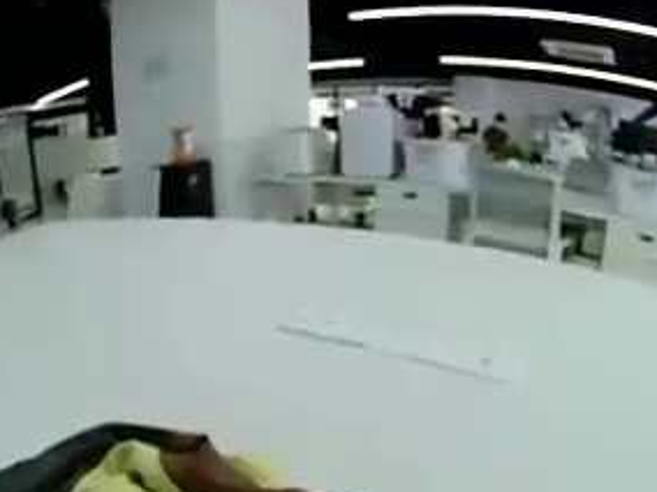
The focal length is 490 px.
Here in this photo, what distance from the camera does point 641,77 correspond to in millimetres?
4938

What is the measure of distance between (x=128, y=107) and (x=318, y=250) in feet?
9.249

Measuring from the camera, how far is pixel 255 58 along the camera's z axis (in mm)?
3120

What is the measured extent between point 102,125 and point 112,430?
371.3 centimetres

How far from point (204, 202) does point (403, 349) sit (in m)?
2.414

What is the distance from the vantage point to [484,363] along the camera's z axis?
493mm

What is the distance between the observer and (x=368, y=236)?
1.098 metres

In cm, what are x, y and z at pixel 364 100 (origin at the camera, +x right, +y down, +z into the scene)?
(19.2, -78.2, 251.9)

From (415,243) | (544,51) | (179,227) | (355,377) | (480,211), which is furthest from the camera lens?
(544,51)

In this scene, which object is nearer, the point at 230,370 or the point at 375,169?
the point at 230,370

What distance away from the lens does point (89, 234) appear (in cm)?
133.7

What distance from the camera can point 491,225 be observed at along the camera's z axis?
2.236 metres

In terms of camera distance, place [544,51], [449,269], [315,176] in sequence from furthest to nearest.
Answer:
1. [544,51]
2. [315,176]
3. [449,269]

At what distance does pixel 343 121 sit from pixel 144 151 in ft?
4.673

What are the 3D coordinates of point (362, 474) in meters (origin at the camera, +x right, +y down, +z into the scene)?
(0.026, 0.160, 0.318)

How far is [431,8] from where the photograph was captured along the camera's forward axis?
502.4 centimetres

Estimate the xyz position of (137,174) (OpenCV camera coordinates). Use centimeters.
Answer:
(-127.3, -55.1, 318.5)

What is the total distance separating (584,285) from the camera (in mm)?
792

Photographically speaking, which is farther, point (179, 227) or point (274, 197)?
point (274, 197)

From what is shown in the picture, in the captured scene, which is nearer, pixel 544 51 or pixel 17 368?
pixel 17 368

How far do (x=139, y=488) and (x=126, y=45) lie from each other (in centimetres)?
361.7

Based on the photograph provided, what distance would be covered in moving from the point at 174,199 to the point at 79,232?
1.279 meters

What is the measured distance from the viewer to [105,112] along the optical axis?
11.374 feet
